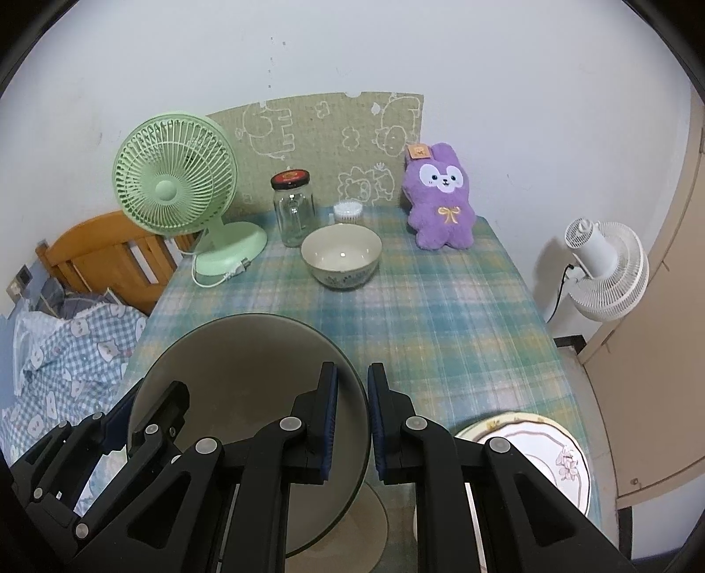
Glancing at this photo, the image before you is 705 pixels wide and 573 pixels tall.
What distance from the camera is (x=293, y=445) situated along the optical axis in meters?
0.070

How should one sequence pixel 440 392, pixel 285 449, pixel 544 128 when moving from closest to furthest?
pixel 285 449, pixel 440 392, pixel 544 128

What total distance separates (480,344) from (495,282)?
0.475 ft

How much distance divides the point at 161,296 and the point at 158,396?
439 millimetres

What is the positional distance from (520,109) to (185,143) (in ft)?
2.096

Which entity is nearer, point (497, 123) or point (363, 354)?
point (363, 354)

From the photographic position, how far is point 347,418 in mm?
110

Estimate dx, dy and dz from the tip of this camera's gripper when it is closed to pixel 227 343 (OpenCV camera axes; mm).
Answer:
(-69, -14, 9)

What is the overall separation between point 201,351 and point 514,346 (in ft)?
1.279

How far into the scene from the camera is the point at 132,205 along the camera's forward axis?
0.977 feet

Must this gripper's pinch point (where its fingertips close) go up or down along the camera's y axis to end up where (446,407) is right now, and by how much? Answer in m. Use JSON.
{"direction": "down", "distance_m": 0.090}

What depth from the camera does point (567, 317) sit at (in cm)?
93.4

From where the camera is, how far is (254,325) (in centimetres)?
13.9

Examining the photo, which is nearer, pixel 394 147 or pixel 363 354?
pixel 363 354

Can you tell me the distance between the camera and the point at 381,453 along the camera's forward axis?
71 millimetres

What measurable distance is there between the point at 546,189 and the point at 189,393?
79.8 cm

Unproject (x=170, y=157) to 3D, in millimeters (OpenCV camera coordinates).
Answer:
(-246, -197, 271)

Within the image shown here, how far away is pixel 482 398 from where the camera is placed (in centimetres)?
29.7

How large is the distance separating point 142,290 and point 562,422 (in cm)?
115.1

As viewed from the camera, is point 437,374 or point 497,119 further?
point 497,119

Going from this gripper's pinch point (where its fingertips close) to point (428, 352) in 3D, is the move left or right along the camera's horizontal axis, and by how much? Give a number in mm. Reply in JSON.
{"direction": "right", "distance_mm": 104}

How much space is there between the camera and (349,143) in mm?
492

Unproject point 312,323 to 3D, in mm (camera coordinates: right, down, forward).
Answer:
(-56, 31, 394)

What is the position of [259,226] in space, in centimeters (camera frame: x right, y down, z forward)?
(-21.1, -17.5, 58.6)

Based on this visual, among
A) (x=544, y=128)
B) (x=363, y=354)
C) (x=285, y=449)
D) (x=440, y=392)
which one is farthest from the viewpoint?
(x=544, y=128)

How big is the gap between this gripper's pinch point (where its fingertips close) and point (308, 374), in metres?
0.022

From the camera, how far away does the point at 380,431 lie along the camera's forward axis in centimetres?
7.6
